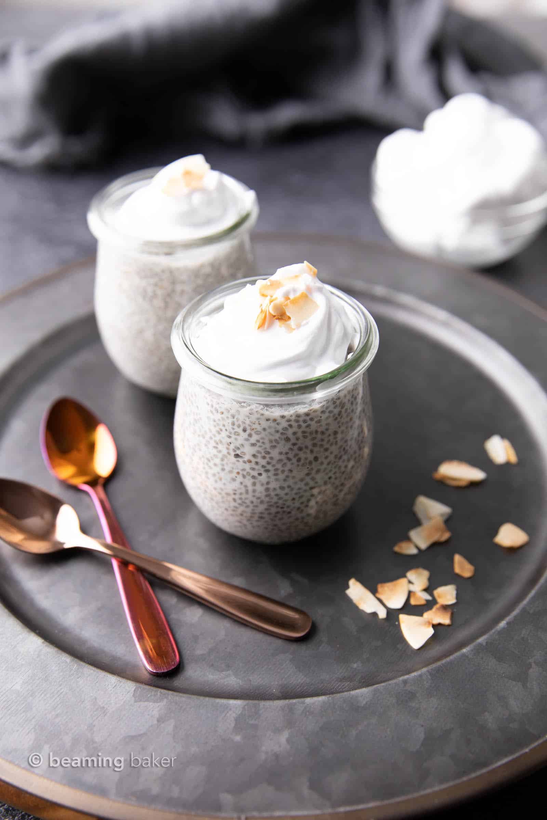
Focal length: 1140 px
### Tell me how far into the scene the coconut flake on tray located at (458, 474) sits, measured from the camera.
a. 76.7 cm
b. 43.2 cm
c. 24.3 cm
b.

### What's the distance from my viewpoint to the whipped cream swirl located at (278, 330)?
a. 20.6 cm
b. 36.1 cm
b.

### I'd like to know the width of the second jar of pudding located at (270, 416).
a. 3.0 cm
b. 4.3 cm
c. 9.2 cm
d. 6.3 cm
d.

### What length does the whipped cream swirl located at (278, 330) have?
a. 5.0 cm
b. 10.2 cm
c. 7.1 cm
a.

### teleop here, will the coconut flake on tray located at (458, 474) fit between the pads at 2 cm open?
a. Yes
b. No
a.

### Give the depth of the spoon handle located at (216, 593) relative to the camera.
a. 5.6 cm
b. 10.6 cm
c. 20.1 cm
d. 38.0 cm
d.

### What's the overall length of the coconut flake on tray located at (458, 474)? Report lengths in centimetres.
2.0 cm

